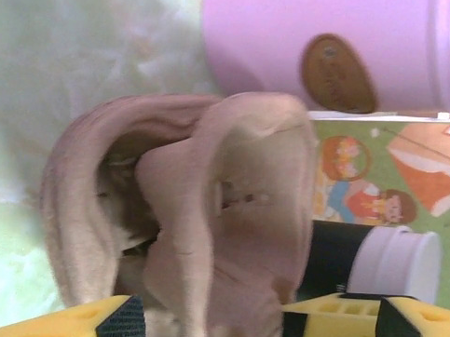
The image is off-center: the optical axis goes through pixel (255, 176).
Compute the offset of the oval brown badge from the fingertips (where they meet when closed) in the camera frame, x right, y up, z backward, in centimetres.
(4.0, 8.2, -9.4)
If the gripper had to move its fingertip point to the pink cup, what x, y, z displacement in centimetres along the camera axes (x right, y up, z backward) would that be?
(4.8, 9.6, -7.4)
